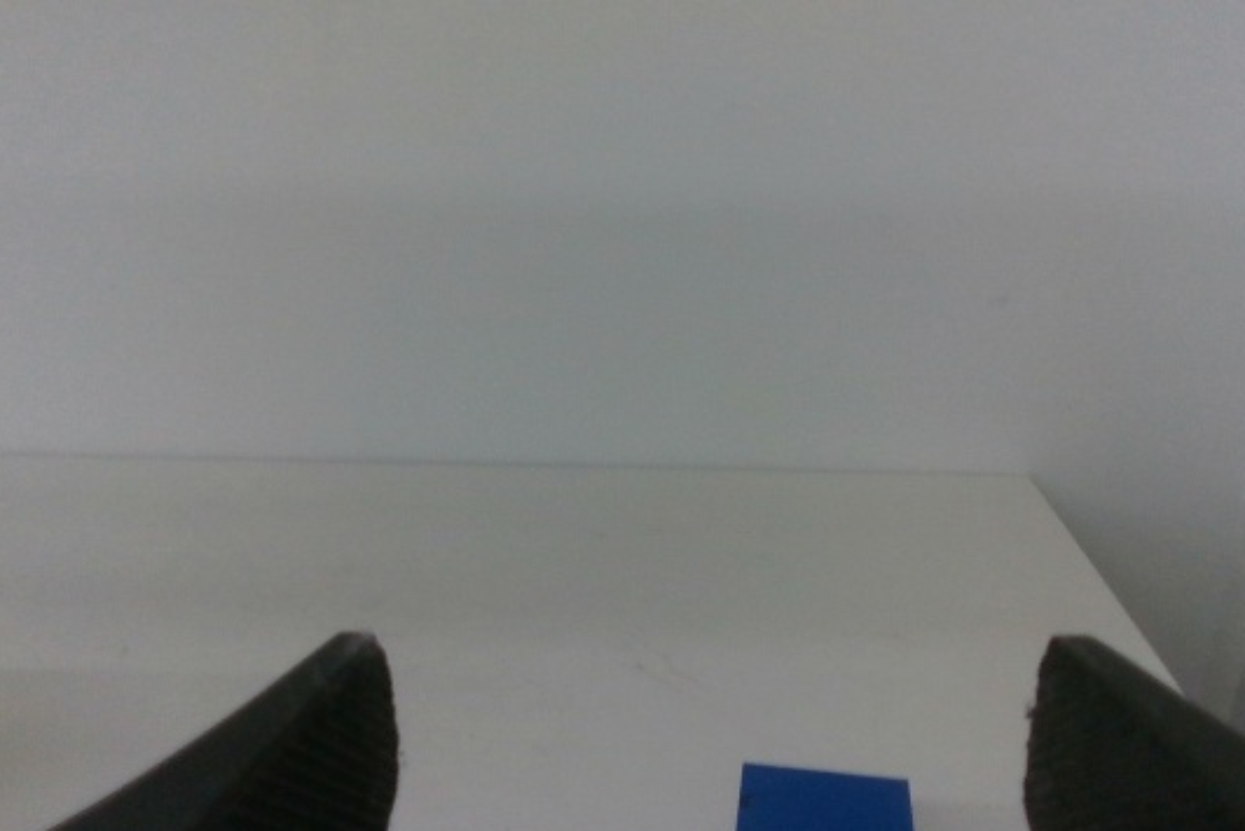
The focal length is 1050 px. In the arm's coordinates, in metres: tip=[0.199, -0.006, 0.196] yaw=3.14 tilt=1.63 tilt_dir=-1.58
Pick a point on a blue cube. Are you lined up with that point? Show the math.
Blue cube: pixel (827, 804)
Where the gripper would land if it went straight down: below the picture
Offset right in the picture ≈ 0.046 m
Offset up in the picture ≈ 0.178 m
Picture right, in the arm's axes = (cos(yaw), sin(yaw)) = (cos(3.14), sin(3.14)) = (-1.000, 0.002)
Picture up, in the arm's axes = (-sin(yaw), cos(yaw)) = (-0.002, -1.000)
Move = offset right * picture right + offset up * picture up = 0.046 * (-1.000, 0.002) + 0.178 * (-0.002, -1.000) = (-0.046, -0.178) m
Target = tip + move = (0.199, -0.006) + (-0.046, -0.178) = (0.153, -0.184) m
Length of the move = sqrt((-0.046)^2 + (-0.178)^2) = 0.184 m
Lined up (within 0.02 m)? 0.184 >= 0.02, so no
